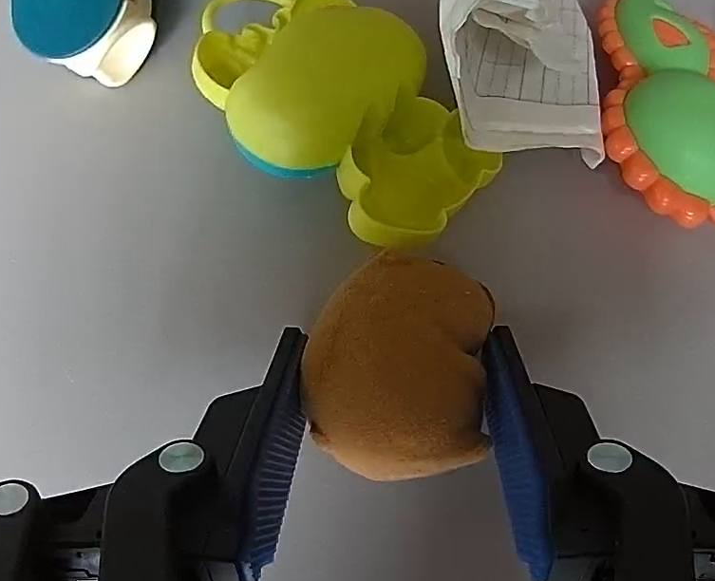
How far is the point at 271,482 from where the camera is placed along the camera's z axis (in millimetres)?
85

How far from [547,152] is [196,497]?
0.116m

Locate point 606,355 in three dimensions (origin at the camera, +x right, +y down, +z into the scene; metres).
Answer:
(0.057, 0.016, 0.127)

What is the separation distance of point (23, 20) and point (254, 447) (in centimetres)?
11.7

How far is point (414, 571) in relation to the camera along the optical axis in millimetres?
114

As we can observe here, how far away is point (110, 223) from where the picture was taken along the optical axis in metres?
0.138

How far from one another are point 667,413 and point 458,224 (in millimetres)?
68

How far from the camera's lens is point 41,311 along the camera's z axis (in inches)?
5.17

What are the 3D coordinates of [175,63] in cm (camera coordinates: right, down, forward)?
(-5.3, -6.3, 15.2)

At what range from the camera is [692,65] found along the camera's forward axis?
12.4 cm

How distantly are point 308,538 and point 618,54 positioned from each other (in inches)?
5.55

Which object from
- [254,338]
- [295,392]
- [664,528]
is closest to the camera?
[664,528]

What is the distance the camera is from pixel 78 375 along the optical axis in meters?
0.127

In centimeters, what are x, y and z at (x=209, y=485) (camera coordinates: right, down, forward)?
(-2.1, 2.7, 7.7)

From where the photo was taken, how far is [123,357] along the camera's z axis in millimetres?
128

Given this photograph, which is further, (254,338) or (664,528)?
(254,338)

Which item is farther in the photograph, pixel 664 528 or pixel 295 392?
pixel 295 392

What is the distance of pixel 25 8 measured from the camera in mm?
117

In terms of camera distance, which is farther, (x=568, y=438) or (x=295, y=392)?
(x=295, y=392)

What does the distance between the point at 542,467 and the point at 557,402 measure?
1.6cm

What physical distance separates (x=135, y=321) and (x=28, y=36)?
0.075 metres

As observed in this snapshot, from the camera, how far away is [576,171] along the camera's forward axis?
140 mm

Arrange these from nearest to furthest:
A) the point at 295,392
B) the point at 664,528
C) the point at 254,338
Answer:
the point at 664,528
the point at 295,392
the point at 254,338
